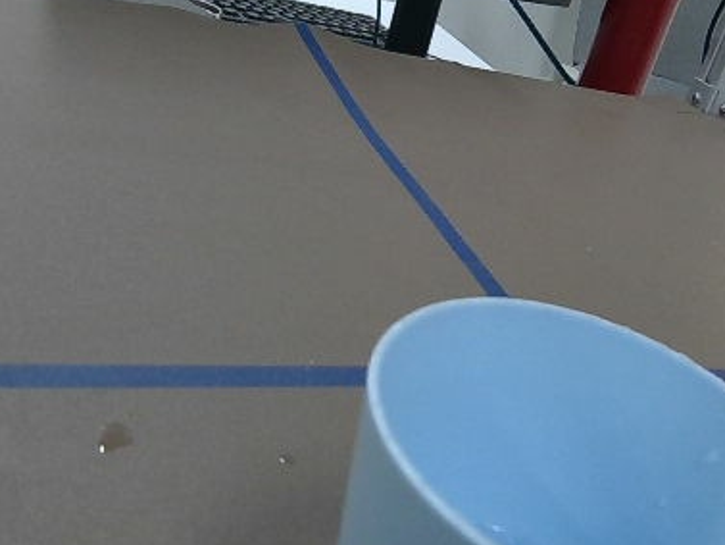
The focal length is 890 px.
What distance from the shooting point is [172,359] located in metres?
0.28

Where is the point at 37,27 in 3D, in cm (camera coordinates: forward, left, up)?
(50.6, 18.2, 13.7)

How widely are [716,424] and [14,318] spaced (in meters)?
0.20

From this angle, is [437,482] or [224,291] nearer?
[437,482]

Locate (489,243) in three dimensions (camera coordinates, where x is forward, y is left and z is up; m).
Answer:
(0.406, -0.059, 0.013)

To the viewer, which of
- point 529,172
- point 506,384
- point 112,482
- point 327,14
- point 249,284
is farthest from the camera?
point 327,14

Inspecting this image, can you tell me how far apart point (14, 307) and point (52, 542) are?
0.310ft

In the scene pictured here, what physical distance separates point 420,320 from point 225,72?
0.40m

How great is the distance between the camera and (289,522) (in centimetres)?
22.9

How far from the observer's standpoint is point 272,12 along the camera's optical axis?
102.2cm

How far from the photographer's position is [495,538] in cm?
19.0

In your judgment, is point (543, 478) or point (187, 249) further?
point (187, 249)

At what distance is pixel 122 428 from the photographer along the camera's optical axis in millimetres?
244

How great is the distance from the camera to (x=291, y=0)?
3.610 ft

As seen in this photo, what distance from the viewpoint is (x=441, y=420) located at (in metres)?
0.17

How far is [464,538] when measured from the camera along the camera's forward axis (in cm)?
11.2

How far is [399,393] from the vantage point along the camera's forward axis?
16.0cm

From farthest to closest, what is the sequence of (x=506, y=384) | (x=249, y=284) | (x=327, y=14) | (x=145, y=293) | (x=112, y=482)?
(x=327, y=14) → (x=249, y=284) → (x=145, y=293) → (x=112, y=482) → (x=506, y=384)

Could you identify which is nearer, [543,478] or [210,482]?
[543,478]

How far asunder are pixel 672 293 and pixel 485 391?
0.868 feet

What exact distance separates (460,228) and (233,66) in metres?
0.20

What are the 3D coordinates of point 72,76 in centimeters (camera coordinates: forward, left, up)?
(45.5, 14.6, 9.9)

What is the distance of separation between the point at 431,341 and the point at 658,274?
0.30 meters
